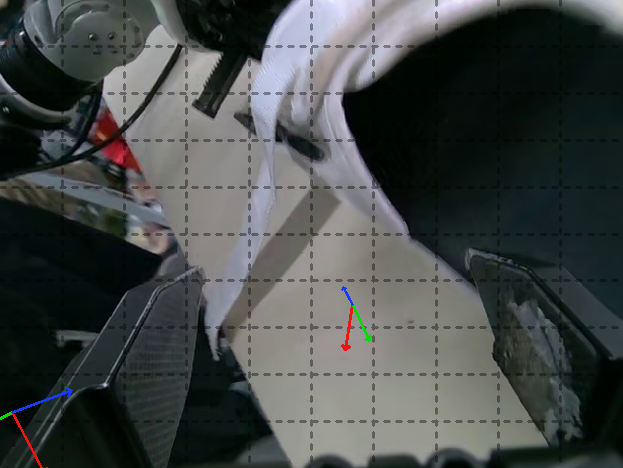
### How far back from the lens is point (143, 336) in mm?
68 mm

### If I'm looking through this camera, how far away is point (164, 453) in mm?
73 mm

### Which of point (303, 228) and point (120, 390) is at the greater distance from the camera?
point (303, 228)

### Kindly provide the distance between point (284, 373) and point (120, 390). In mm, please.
156 mm

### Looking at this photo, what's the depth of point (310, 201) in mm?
226 mm

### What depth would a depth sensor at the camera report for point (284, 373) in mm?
206 mm

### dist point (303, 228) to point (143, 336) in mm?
158 mm

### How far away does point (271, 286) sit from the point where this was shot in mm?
227 mm

